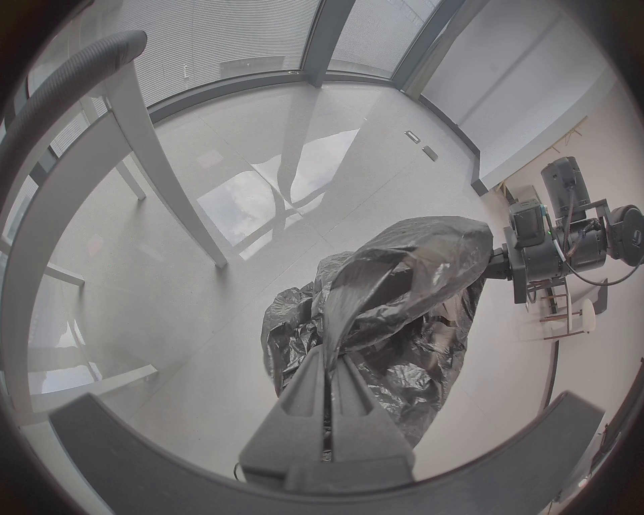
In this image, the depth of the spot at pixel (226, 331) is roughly 35.3 cm.
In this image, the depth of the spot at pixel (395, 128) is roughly 92.9 cm.
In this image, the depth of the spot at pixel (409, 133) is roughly 96.9 cm.
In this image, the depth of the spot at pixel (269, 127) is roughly 60.1 cm.
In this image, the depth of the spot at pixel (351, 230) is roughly 54.5 cm.
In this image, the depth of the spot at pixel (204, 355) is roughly 31.8 cm.
